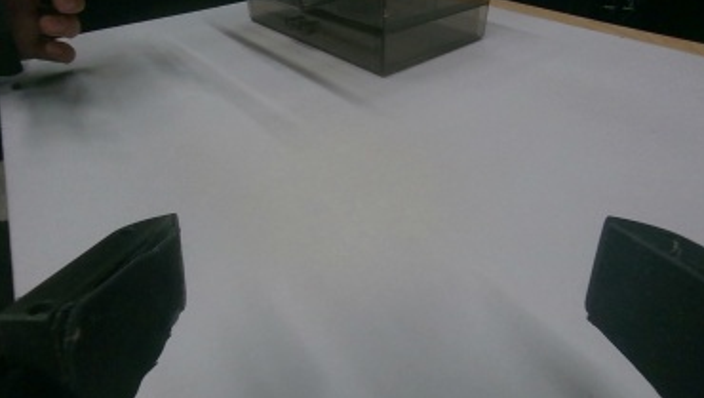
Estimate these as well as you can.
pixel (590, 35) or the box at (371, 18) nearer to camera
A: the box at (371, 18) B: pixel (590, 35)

A

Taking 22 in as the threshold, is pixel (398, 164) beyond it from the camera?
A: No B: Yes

A

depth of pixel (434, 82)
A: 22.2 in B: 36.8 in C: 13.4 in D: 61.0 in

C

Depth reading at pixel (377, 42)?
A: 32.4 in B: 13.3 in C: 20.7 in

B

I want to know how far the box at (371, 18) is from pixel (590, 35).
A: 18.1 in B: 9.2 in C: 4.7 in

B

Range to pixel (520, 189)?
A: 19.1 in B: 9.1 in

B

